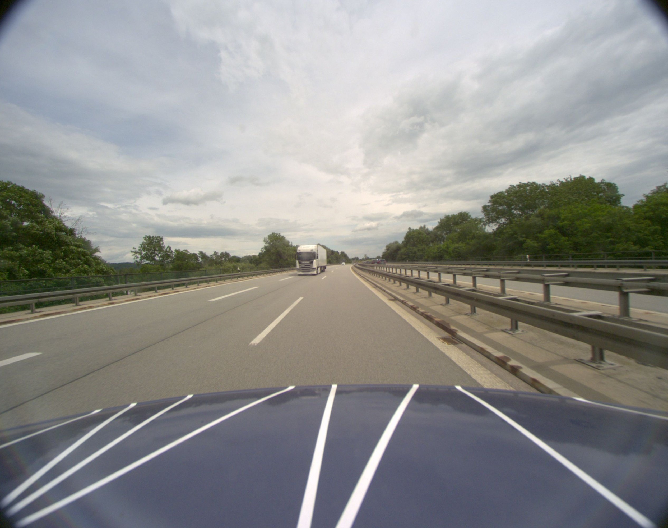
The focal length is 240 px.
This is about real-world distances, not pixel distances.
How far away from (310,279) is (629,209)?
37799mm

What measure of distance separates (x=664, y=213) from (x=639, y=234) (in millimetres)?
3919

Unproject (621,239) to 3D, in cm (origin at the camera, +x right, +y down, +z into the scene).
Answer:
(3271, -282, 2727)

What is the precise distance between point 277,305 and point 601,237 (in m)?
39.2

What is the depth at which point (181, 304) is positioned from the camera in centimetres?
1017

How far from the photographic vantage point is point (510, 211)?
166 feet

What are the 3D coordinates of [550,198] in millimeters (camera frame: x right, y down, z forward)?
(40772, -12188, 45180)

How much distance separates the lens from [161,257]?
191 feet

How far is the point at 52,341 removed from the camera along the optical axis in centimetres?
549

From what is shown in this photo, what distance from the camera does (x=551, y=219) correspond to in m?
35.2

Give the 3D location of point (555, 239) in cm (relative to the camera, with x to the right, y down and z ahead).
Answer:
(3020, -332, 3276)

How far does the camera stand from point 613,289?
3.94 meters

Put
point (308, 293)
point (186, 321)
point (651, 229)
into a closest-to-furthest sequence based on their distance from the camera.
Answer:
1. point (186, 321)
2. point (308, 293)
3. point (651, 229)

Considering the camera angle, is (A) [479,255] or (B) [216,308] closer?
(B) [216,308]

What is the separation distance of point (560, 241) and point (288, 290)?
120ft

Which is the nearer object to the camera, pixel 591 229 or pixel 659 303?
pixel 659 303

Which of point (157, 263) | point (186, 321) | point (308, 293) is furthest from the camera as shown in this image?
point (157, 263)

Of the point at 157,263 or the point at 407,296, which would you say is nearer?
the point at 407,296

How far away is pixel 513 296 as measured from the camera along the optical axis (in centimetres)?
676

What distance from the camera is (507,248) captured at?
43.2 metres

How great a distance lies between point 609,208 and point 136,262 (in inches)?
3426

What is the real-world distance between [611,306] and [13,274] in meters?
30.4

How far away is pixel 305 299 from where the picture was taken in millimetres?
10887
